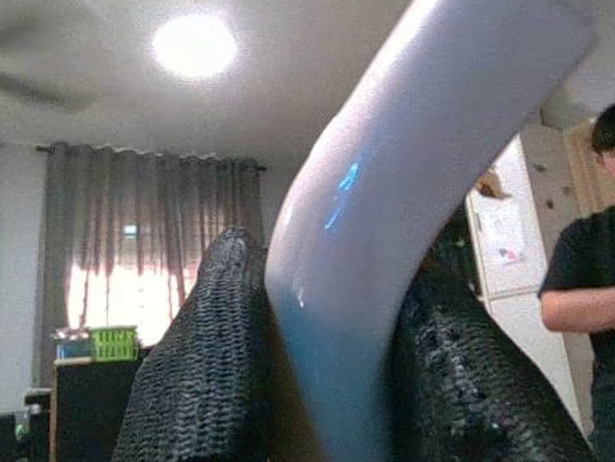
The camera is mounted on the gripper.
Query: How far would I have to move to get from the dustpan handle at <406, 207> to the spot at pixel <454, 116> in a straight line?
Result: 0.5 inches.
Query: Tell me how far it is between the spot at pixel <212, 362> and the spot at pixel <374, 184>.
Result: 1.2 inches.
Query: what is distance of the dustpan handle at <406, 207> to the camera
Result: 2.9 inches.
Query: How far does the camera sit from the spot at pixel <337, 215>?
Result: 2.9 inches.
Query: 1 inch — is the spot at pixel <212, 362> closer than that to the camera?
Result: Nope.
Query: Tell me how far into the scene the spot at pixel <292, 402> sits, measured from the camera.
Result: 3.0 inches.
Query: What's the depth to the spot at pixel <409, 213>?
Result: 2.9 inches.
